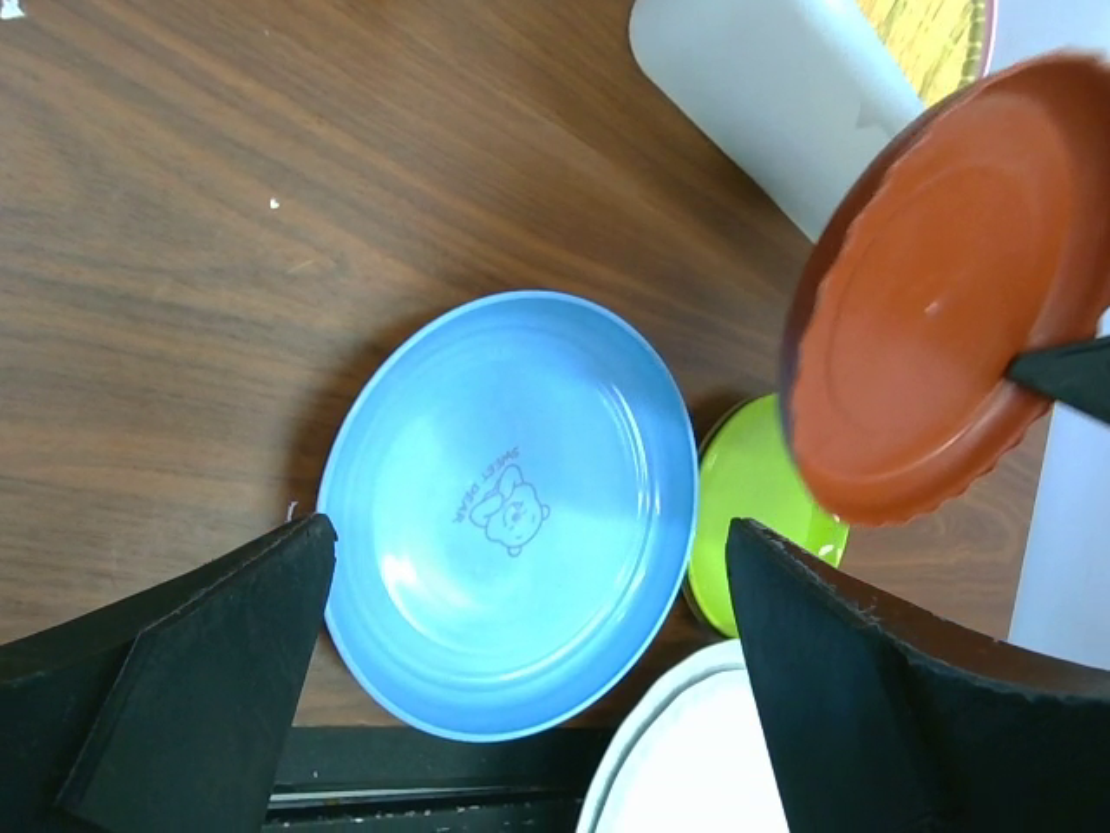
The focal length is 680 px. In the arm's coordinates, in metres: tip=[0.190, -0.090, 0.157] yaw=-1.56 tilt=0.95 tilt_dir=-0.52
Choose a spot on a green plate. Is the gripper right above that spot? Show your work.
Green plate: pixel (750, 476)
Spot straight below the gripper: (341, 468)
Gap right in the picture ~ 0.254 m
Gap up in the picture ~ -0.026 m
Picture right, in the arm's axes = (cos(yaw), sin(yaw)) = (cos(-1.56), sin(-1.56)) = (0.011, -1.000)
Picture up, in the arm's axes = (-sin(yaw), cos(yaw)) = (1.000, 0.011)
Move = gap right * picture right + gap up * picture up = 0.254 * (0.011, -1.000) + (-0.026) * (1.000, 0.011) = (-0.023, -0.254) m
New position = tip + move = (0.190, -0.090) + (-0.023, -0.254) = (0.167, -0.344) m
Distance to move = sqrt((-0.023)**2 + (-0.254)**2) = 0.255 m
Lined up (within 0.02 m)? 0.255 >= 0.02, so no
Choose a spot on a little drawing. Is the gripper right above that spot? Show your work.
Little drawing: pixel (510, 512)
Spot straight below the gripper: (341, 468)
Gap right in the picture ~ 0.084 m
Gap up in the picture ~ -0.029 m
Picture right, in the arm's axes = (cos(yaw), sin(yaw)) = (cos(-1.56), sin(-1.56)) = (0.011, -1.000)
Picture up, in the arm's axes = (-sin(yaw), cos(yaw)) = (1.000, 0.011)
Move = gap right * picture right + gap up * picture up = 0.084 * (0.011, -1.000) + (-0.029) * (1.000, 0.011) = (-0.028, -0.084) m
New position = tip + move = (0.190, -0.090) + (-0.028, -0.084) = (0.162, -0.174) m
Distance to move = sqrt((-0.028)**2 + (-0.084)**2) = 0.089 m
Lined up (within 0.02 m)? 0.089 >= 0.02, so no
